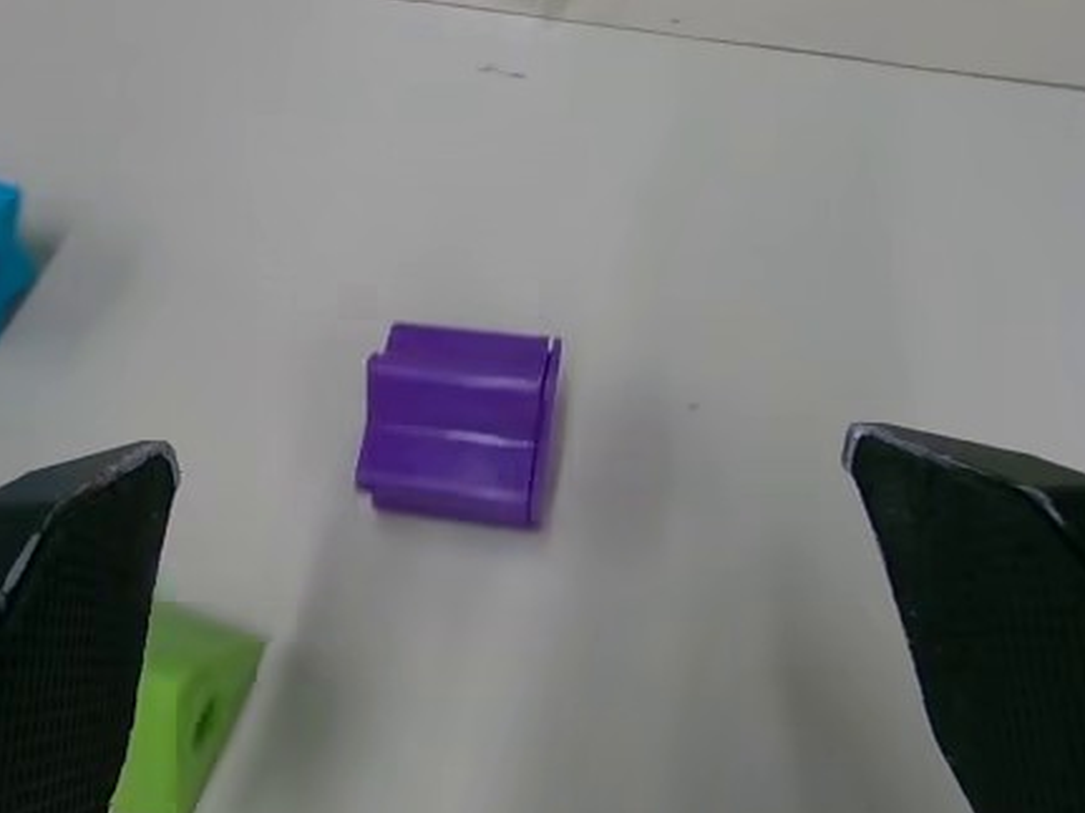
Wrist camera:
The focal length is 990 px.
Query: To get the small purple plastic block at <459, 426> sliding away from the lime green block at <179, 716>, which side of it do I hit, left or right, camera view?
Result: Left.
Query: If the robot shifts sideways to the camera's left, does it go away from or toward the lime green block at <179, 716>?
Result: Toward.
